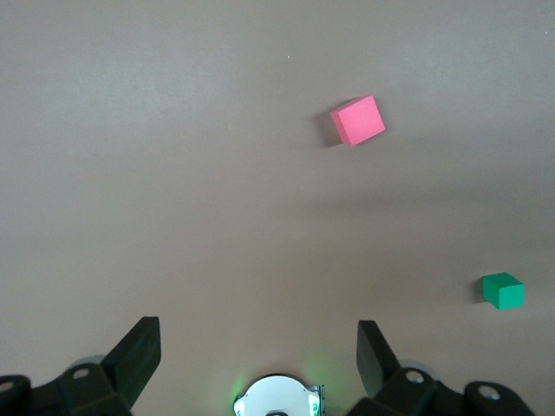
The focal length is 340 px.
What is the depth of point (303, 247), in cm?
64.9
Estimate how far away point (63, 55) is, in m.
0.53
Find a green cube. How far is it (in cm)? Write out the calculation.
Pixel: (501, 289)
Edges: (503, 273), (503, 308)
Size in the image = 308 − 273 = 35 px
Actual size ≈ 7.1 cm
Distance = focal length × actual size ÷ size in the image = 340 × 7.1 ÷ 35 = 69.0 cm
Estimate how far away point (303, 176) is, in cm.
60.9
